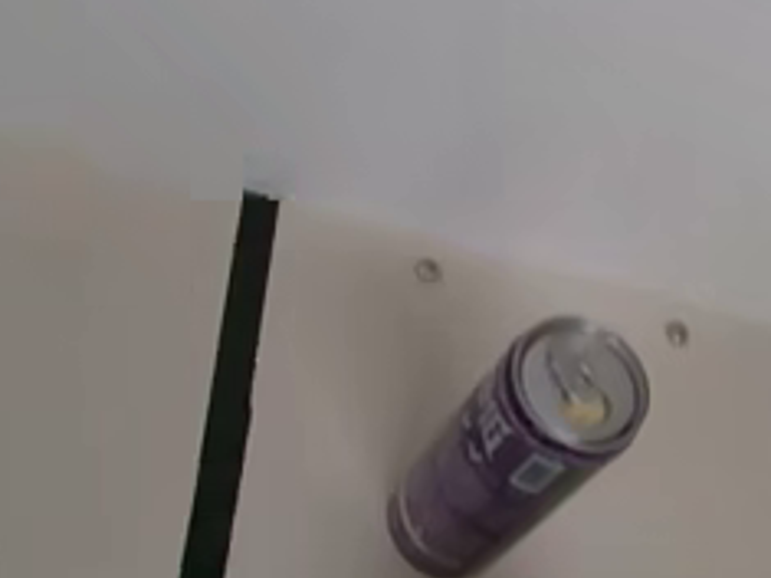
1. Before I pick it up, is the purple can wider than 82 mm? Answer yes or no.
no
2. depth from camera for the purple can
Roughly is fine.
Looks like 463 mm.
